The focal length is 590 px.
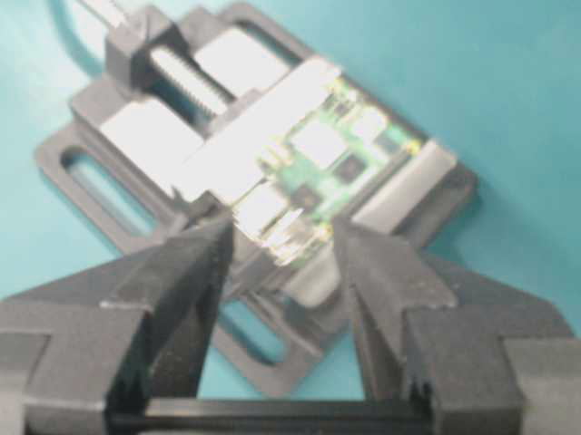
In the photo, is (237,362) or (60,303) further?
(237,362)

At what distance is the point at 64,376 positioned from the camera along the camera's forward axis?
0.07 m

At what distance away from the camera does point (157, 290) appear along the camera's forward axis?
9.2 cm

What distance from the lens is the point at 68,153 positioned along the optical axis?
11.31 inches

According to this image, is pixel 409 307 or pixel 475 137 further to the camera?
pixel 475 137

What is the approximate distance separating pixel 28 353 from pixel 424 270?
0.210ft

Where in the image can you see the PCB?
(338,165)

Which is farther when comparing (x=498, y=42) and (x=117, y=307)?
(x=498, y=42)

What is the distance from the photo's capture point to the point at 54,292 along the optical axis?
0.09 m

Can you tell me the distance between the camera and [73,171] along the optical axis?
0.953ft

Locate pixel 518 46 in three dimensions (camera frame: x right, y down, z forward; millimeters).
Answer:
(124, -96, 315)

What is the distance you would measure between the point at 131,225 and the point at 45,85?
8.9cm

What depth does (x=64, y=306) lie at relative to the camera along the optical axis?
3.30 inches

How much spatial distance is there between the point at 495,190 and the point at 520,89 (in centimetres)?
5.8

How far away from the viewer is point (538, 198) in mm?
296

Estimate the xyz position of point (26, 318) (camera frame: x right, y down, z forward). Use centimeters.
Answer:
(-3.6, 1.3, 8.1)

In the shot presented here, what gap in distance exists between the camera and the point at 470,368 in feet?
0.24

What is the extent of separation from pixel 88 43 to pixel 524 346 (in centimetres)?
29.1
